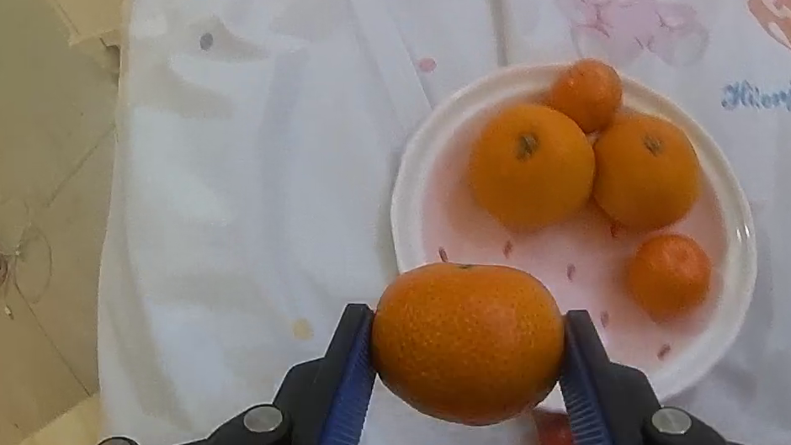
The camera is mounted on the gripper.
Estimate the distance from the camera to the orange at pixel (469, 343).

About 99mm.

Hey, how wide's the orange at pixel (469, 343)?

About 41mm.

